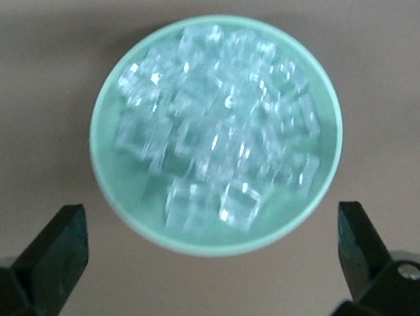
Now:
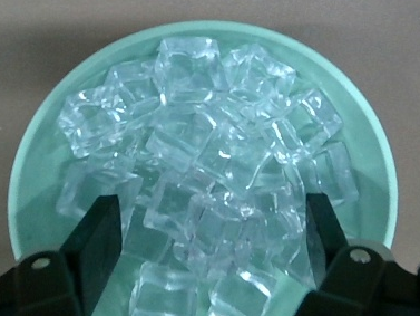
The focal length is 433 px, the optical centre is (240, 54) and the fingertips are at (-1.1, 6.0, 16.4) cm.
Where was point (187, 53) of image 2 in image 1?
[202, 35]
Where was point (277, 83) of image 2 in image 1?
[264, 55]
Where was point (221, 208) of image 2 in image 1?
[226, 140]
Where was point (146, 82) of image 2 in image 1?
[174, 55]
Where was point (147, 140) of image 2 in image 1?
[176, 95]
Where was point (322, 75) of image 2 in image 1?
[292, 50]
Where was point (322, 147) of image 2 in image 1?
[295, 98]
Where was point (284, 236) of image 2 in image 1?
[270, 157]
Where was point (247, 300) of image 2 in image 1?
[246, 201]
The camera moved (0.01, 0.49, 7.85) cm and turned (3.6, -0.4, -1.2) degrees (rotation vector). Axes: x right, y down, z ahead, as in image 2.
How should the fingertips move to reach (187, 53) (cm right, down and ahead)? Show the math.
Same point in image 1: (202, 35)
Lens distortion: small
With the camera's turn undone = (202, 35) rotated by (-3.6, 0.4, 1.2) degrees = (205, 61)
Parallax in x = 205 - 187 = 18 px
Pixels from centre = 205 - 240 = -35 px
Depth = (focal length · move right - pixels from centre · move ahead) / parallax = (433 · 0.01 - (-35) · 7.85) / 18 = (4.33 - (-274.75)) / 18 = 279.08 / 18 = 15.5 cm
Right of the camera = (x - centre x) · depth / focal length = (187 - 240) · 15.5 / 433 = -1.9 cm
Down from the camera = (y - centre y) · depth / focal length = (53 - 54) · 15.5 / 433 = 0.0 cm
From the fingertips = (right, down, depth) - fingertips = (-1.9, 0.0, 15.5) - (-1.1, 6.0, 16.4) = (-0.8, -6.0, -0.9) cm
Would closing now pinch that exact spot? no
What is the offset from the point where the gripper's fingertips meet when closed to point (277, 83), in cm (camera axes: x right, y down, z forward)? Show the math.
Same point in image 1: (264, 55)
Lens distortion: small, but the shift is too small to rely on once the turn is undone
Estimated depth ≈ 16.5 cm
Right of the camera = (x - centre x) · depth / focal length = (277 - 240) · 16.5 / 433 = 1.4 cm
Down from the camera = (y - centre y) · depth / focal length = (83 - 54) · 16.5 / 433 = 1.1 cm
From the fingertips = (right, down, depth) - fingertips = (1.4, 1.1, 16.5) - (-1.1, 6.0, 16.4) = (2.5, -4.9, 0.1) cm
Would closing now pinch that exact spot? no
